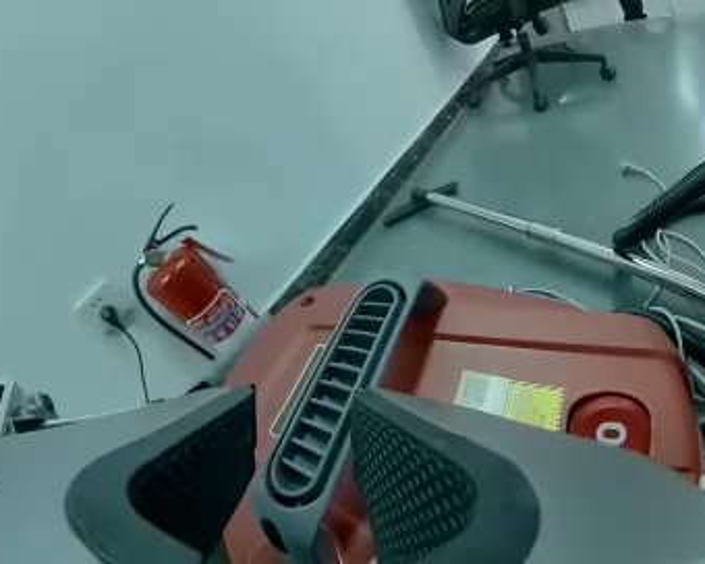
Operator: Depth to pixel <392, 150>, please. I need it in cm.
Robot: Around 106.1 centimetres.
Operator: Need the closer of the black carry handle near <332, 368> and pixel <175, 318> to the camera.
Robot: Should be the black carry handle near <332, 368>.
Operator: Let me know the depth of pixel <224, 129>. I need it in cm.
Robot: That's 63.8 centimetres.
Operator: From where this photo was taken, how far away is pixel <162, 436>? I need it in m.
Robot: Approximately 0.068 metres.
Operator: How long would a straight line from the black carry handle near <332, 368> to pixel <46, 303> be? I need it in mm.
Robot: The distance is about 664 millimetres.
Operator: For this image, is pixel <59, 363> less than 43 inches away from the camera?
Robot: Yes
